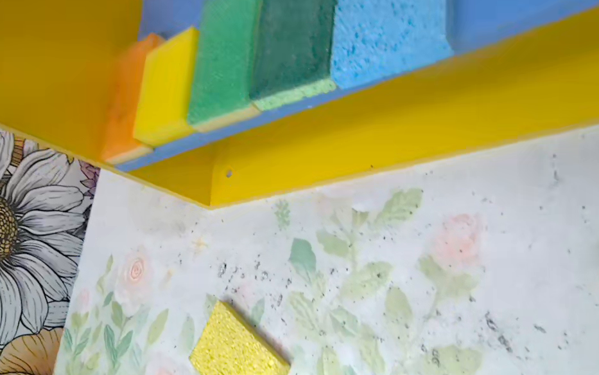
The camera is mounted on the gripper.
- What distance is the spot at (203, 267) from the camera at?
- 22 inches
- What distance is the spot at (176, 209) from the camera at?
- 24 inches
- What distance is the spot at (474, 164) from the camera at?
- 15 inches
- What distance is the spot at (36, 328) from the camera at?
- 29 inches
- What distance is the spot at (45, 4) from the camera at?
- 17 inches
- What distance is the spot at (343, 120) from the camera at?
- 18 inches
